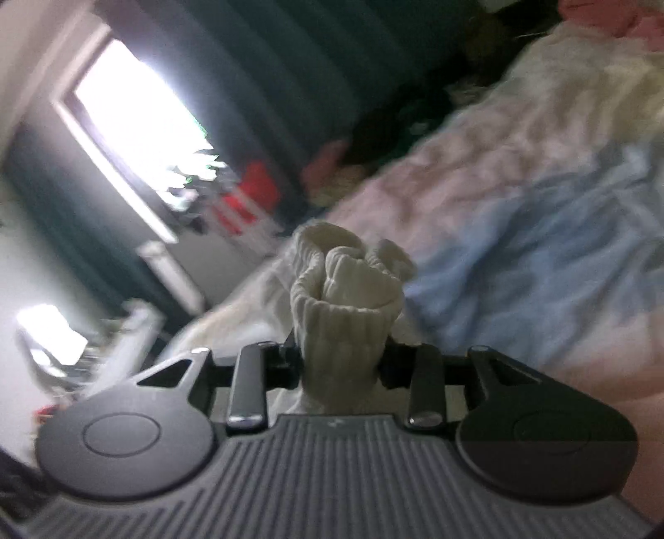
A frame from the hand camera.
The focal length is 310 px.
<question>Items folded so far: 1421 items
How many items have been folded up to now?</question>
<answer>So far, 1421 items have been folded.</answer>
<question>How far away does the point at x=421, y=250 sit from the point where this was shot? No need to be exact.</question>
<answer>1 ft</answer>
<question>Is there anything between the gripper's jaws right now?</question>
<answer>Yes, it's holding a bunched-up piece of white, ribbed-looking fabric.</answer>
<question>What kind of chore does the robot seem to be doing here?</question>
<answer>Handling fabric or laundry</answer>
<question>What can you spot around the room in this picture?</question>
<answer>Bed with rumpled bedding, window, dark curtains, white cloth, gripper, a red item</answer>
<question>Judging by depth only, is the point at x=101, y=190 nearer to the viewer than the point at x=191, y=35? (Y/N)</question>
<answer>N</answer>
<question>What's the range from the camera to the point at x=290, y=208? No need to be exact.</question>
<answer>5 ft</answer>
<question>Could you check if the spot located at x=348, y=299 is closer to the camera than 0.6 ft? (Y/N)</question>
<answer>Y</answer>
